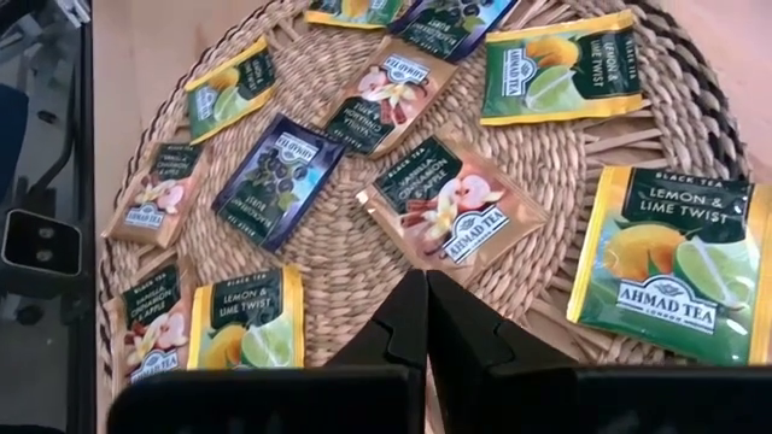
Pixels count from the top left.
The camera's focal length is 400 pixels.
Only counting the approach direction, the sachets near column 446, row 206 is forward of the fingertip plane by 84mm.
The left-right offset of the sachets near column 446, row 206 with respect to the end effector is 16mm to the right.
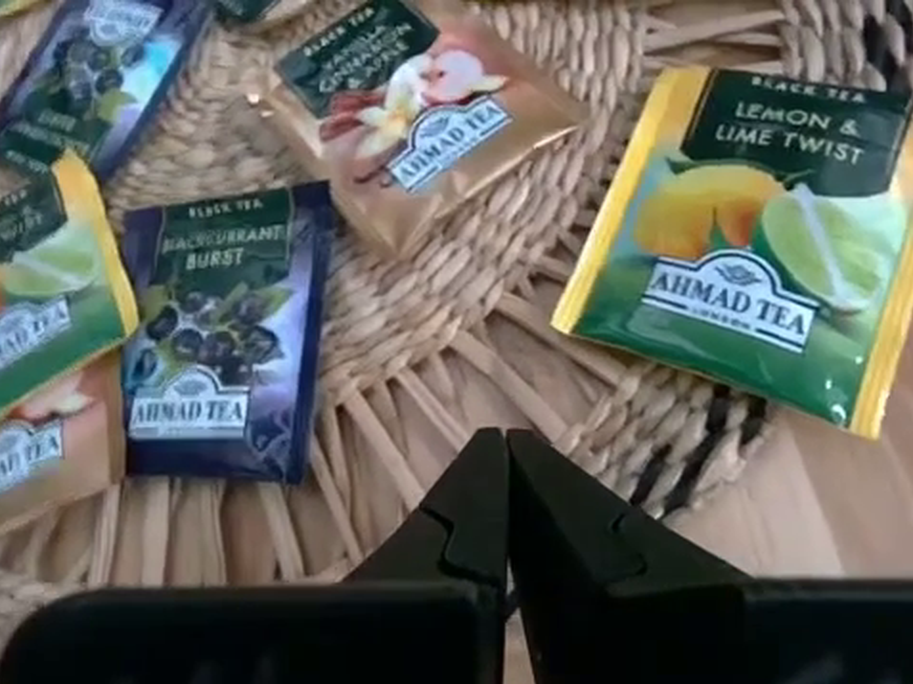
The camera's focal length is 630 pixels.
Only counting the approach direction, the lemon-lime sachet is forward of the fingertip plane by 32mm.
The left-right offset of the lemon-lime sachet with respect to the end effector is 55mm to the right.
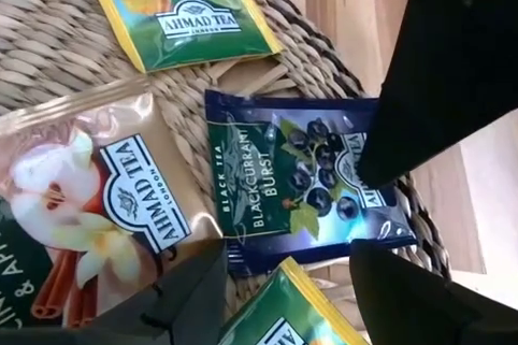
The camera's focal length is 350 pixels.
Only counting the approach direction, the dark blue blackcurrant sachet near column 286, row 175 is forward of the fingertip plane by 19mm.
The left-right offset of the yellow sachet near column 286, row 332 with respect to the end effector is 3mm to the left.
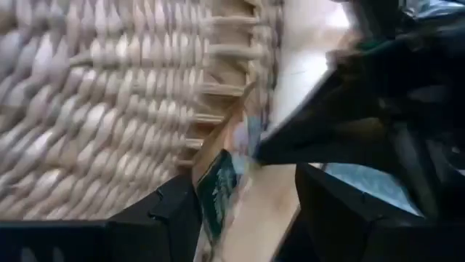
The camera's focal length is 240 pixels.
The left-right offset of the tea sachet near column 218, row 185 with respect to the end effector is 18mm to the left.
